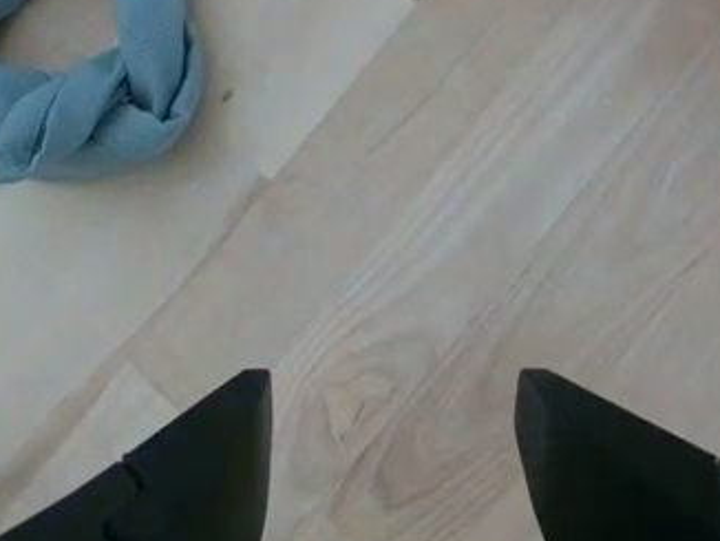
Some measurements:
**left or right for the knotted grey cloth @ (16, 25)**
left

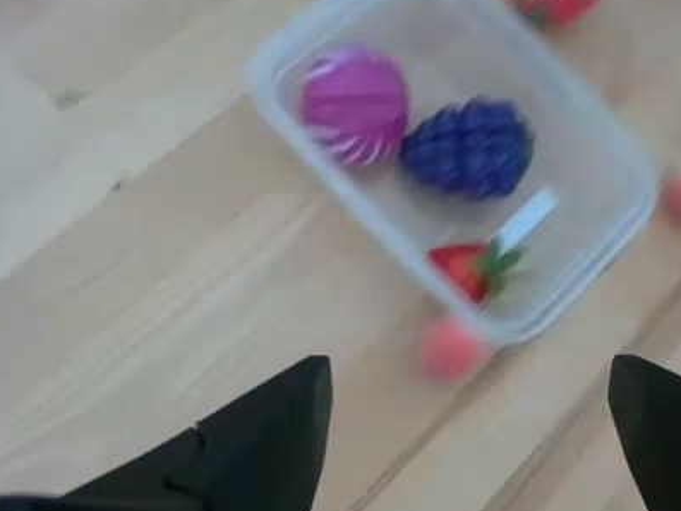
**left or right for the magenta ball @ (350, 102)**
left

